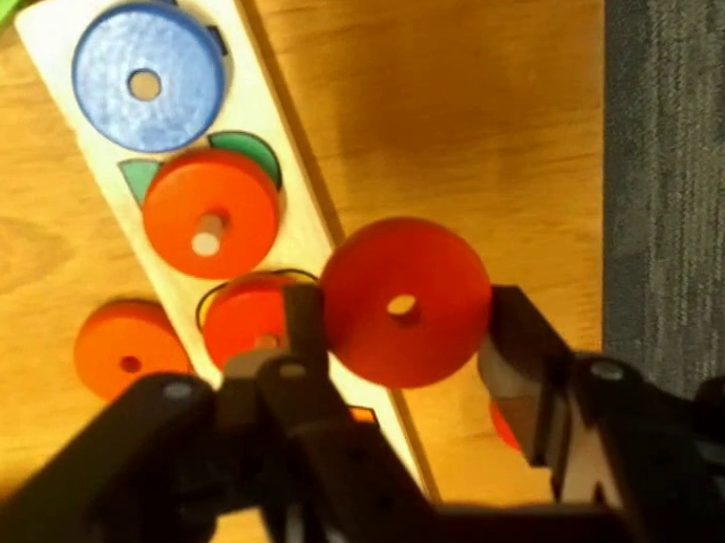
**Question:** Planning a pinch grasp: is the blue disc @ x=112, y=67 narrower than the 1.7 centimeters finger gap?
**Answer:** No.

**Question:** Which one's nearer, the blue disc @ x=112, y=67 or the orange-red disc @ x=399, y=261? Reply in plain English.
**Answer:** For the blue disc @ x=112, y=67 versus the orange-red disc @ x=399, y=261, closer to the camera is the orange-red disc.

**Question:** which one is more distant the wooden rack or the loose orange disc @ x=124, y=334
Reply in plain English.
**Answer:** Of the wooden rack and the loose orange disc @ x=124, y=334, the one sitting further away is the loose orange disc.

